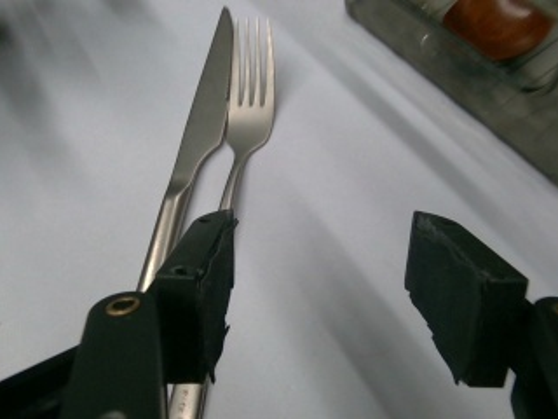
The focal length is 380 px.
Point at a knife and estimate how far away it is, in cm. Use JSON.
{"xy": [206, 121], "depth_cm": 19.1}
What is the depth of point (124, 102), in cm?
20.9
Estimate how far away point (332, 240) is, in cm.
15.8
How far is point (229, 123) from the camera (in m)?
0.188
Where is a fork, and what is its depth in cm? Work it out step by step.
Location: (251, 91)
Endpoints: (229, 113), (272, 117)
Size in pixels = √((272 - 229)² + (117 - 113)²) = 43 px
True size ≈ 2.2 cm
Depth = focal length × true size / size in pixels = 380 × 2.2 / 43 = 19.4 cm
